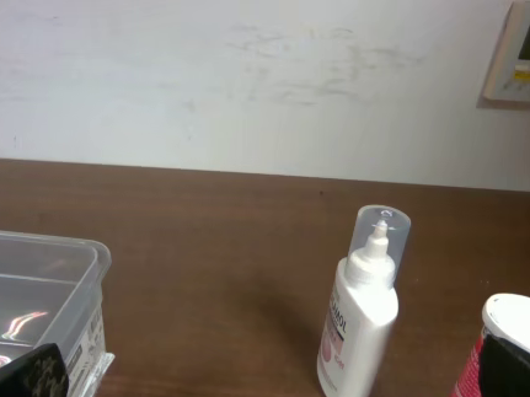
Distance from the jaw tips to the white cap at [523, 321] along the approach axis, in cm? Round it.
Ignoring sideways offset, the white cap at [523, 321] is ahead of the fingertips along the approach axis by 6 cm.
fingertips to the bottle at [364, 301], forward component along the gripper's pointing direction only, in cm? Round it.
The approach depth from the fingertips to the bottle at [364, 301] is about 12 cm.
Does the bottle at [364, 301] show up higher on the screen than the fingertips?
Yes.
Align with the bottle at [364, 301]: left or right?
The side of the gripper that the bottle at [364, 301] is on is the right.
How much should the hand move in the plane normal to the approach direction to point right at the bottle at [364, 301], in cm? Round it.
To center the bottle at [364, 301] on the tool axis, the gripper moves 6 cm to the right and 7 cm down.
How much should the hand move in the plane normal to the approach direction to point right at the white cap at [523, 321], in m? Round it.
In the end effector's frame, pointing the fingers straight at the white cap at [523, 321] calls for a shift of 0.11 m to the right and 0.04 m down.
